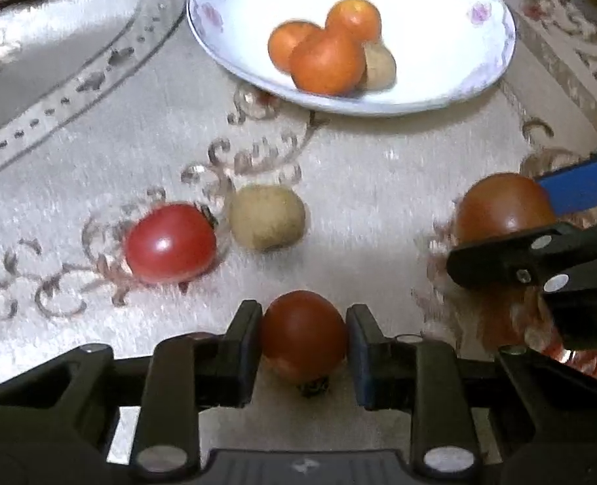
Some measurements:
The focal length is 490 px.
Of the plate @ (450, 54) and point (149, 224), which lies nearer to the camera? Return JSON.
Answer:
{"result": "point (149, 224)"}
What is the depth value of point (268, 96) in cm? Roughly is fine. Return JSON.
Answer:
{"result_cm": 24}
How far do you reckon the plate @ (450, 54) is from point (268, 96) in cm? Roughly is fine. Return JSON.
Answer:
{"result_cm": 11}
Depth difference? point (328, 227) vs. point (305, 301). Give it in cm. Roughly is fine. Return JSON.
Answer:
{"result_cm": 6}
